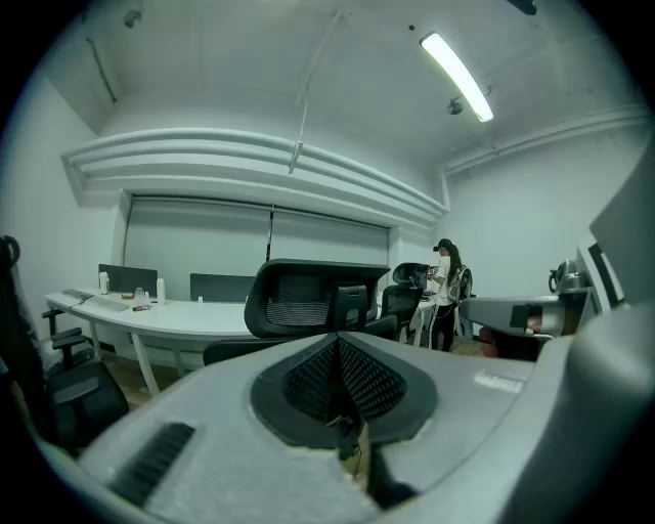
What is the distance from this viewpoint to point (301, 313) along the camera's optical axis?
0.270 meters

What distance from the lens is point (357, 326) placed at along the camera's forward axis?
258mm

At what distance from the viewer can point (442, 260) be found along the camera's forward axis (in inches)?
59.61

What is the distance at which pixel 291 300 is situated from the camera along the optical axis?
26.3 centimetres

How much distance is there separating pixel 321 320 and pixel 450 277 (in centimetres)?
175.1

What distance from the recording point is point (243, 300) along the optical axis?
124.8cm

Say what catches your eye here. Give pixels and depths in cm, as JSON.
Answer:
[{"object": "office chair", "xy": [306, 298], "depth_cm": 26.8}]

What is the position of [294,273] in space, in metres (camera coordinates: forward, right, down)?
(0.246, -0.058, 0.021)

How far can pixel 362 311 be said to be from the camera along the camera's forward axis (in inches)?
10.13

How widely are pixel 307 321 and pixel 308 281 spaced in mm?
79

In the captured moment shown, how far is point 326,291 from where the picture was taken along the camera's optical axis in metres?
0.273

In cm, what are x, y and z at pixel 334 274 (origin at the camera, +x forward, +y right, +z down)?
(26.0, 0.7, 2.4)

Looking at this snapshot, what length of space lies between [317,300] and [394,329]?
30.6 cm

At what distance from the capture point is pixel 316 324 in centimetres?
27.9

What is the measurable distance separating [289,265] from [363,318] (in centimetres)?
15.7
